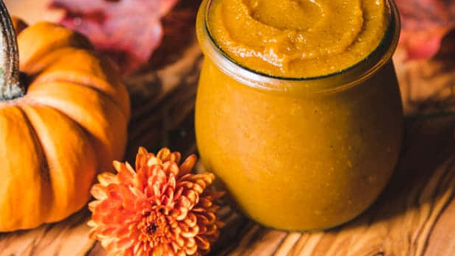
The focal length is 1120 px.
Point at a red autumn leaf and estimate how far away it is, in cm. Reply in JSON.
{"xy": [122, 1], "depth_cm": 47.4}
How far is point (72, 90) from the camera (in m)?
0.40
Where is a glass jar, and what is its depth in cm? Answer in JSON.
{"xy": [298, 130], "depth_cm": 36.7}
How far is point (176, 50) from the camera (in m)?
0.48
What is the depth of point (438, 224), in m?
0.41
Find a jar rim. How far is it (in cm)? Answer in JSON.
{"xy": [281, 80], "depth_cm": 34.9}
